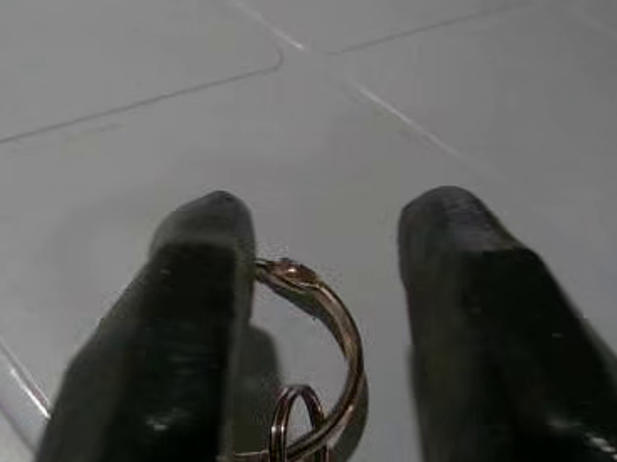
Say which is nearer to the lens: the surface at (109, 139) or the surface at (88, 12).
the surface at (109, 139)

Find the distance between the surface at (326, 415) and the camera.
around 112 mm

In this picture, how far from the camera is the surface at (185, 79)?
around 169 mm

